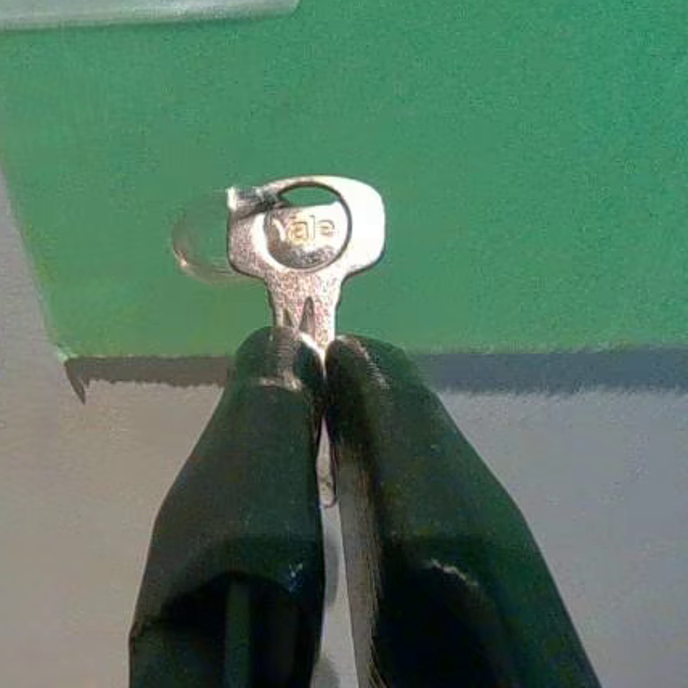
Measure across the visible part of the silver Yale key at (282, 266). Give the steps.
True size ≈ 2.5 cm
Endpoints: (232, 266), (370, 266)
Size in pixels = 370 − 232 = 138 px
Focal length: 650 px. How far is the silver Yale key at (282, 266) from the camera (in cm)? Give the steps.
Distance from the camera = focal length × true size / size in pixels = 650 × 2.5 / 138 = 11.8 cm
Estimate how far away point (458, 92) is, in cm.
14.9
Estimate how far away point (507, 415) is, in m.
0.226
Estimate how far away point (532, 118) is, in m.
0.154
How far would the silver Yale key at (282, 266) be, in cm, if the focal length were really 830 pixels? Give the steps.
Distance from the camera = focal length × true size / size in pixels = 830 × 2.5 / 138 = 15.0 cm
